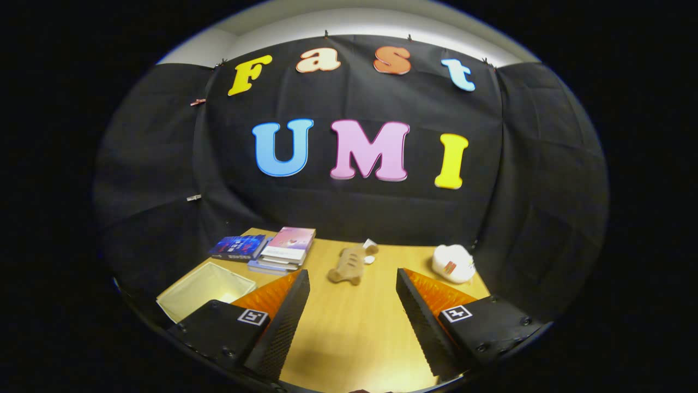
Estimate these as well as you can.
How far from the camera would you say the small tan plush toy at (349, 263) is in centimetres? Leave out the unit.
Answer:
57.4
Out of the wooden table at (354, 327) and the dark blue book at (239, 246), which one is the farther away?
Answer:
dark blue book
The surface at (382, 94) and the surface at (377, 327): which one is nearer to the camera?
Answer:
surface at (377, 327)
Please report the distance between the lens and the surface at (330, 112). Use centimetres. Leave out the unit.
Answer:
69.6
How far away does the surface at (224, 172) sit from the point where this was shot in centimetres? Leave out the unit.
Answer:
83.0
what depth is the surface at (338, 103) at
Use centimetres. Leave out the unit.
Answer:
68.1
In this picture, how far from the camera is the surface at (421, 249) in centimetres? Leave out the unit.
Answer:
73.9
Distance of the surface at (363, 186) from the lens in centimetres? Leave out the unit.
Answer:
79.9
